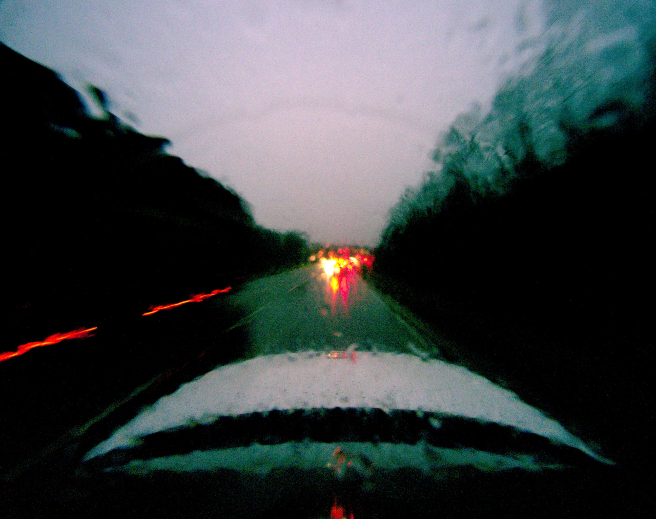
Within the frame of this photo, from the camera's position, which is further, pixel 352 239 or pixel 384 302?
pixel 352 239

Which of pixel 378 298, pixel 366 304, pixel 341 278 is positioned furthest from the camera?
pixel 366 304

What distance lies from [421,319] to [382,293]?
4422 millimetres

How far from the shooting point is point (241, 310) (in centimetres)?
708

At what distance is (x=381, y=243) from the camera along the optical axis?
3374cm

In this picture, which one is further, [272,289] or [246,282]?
[272,289]

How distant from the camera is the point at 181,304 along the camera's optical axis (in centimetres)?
502

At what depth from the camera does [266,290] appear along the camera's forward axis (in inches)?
461

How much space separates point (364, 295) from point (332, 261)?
38.0m

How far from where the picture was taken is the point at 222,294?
7047 mm

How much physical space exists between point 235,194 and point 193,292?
3.46m

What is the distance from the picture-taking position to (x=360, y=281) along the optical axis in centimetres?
3432

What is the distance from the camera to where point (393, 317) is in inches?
263

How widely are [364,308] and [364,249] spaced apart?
26.3 feet

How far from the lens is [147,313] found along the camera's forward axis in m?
4.14

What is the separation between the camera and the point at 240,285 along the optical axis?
26.5 feet

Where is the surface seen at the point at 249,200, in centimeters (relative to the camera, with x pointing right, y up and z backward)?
(-289, 197, -856)

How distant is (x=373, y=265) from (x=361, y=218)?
6576 mm

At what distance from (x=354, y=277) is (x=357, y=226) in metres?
6.96

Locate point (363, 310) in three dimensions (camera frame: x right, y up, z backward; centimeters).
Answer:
(424, -711, -3350)

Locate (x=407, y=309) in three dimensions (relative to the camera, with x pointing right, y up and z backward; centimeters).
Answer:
(235, -157, -768)

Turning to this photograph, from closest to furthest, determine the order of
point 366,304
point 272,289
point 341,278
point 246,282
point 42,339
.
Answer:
point 42,339 < point 246,282 < point 272,289 < point 341,278 < point 366,304
